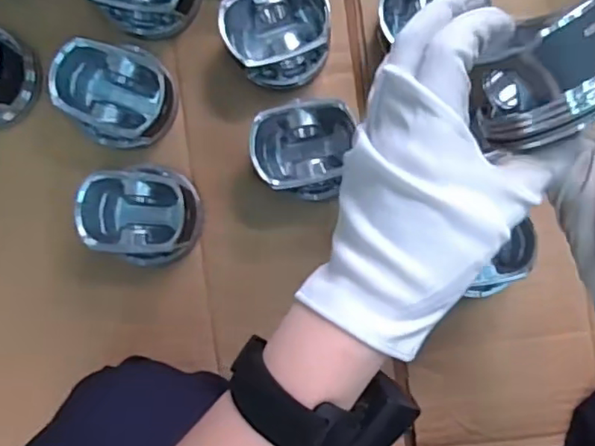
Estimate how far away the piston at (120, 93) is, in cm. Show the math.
Opposite edges: (48, 93), (175, 93)
Actual span ~ 9.3 cm
Span in pixels = 175 - 48 = 127 px
Focal length ~ 600 px
Depth = focal length * actual span / span in pixels = 600 * 9.3 / 127 = 43.9 cm
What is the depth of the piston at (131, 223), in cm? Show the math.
Opposite edges: (74, 216), (202, 216)
Actual span ~ 9.4 cm
Span in pixels = 202 - 74 = 128 px
Depth = focal length * actual span / span in pixels = 600 * 9.4 / 128 = 44.1 cm
